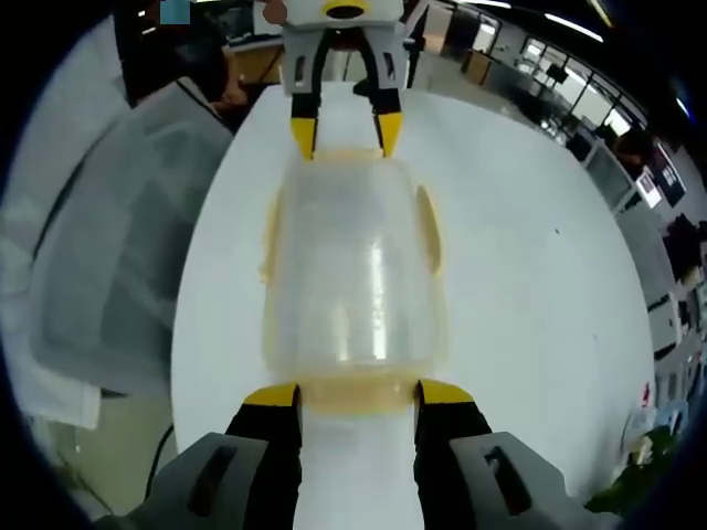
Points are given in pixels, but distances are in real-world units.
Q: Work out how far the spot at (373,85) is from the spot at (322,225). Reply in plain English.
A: They're about 137 mm apart.
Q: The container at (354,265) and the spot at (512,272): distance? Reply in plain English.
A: Around 220 mm.
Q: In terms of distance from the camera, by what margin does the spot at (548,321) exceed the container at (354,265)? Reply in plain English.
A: 41 mm more distance.
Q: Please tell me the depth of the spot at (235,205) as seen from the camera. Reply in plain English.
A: 266 mm, roughly.
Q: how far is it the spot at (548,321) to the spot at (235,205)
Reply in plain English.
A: Estimated: 450 mm.
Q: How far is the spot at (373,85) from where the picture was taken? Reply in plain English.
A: Looks like 146 mm.
